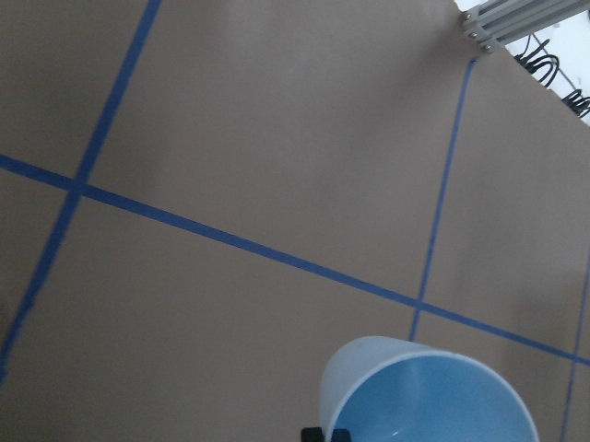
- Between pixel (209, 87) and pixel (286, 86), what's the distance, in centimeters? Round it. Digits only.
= 8
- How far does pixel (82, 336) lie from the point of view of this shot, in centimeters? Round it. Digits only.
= 33
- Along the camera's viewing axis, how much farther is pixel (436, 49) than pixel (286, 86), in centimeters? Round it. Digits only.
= 12
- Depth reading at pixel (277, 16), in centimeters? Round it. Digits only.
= 43
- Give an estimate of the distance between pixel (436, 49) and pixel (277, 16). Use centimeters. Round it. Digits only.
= 23
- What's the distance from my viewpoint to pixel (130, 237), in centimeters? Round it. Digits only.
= 35
